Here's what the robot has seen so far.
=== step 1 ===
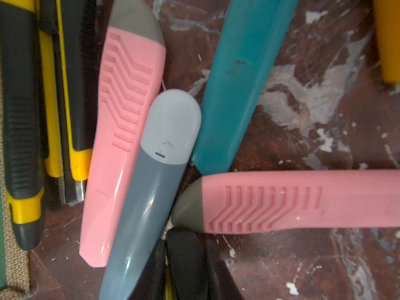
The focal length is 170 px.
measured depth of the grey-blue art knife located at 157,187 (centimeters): 9
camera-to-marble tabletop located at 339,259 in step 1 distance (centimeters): 10
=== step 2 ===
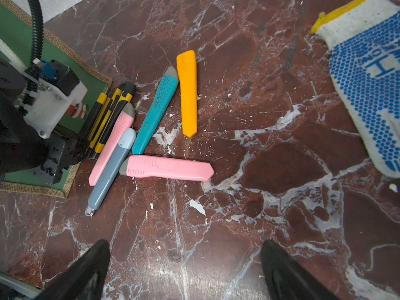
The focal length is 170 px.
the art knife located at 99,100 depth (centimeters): 31
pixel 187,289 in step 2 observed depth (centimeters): 21
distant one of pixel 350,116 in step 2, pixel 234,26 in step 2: pixel 234,26 in step 2
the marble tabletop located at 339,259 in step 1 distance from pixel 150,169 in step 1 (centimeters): 12
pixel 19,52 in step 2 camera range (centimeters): 23
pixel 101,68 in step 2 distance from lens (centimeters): 38
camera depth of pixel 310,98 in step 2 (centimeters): 23
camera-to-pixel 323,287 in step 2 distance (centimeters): 7
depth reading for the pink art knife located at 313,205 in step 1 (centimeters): 9
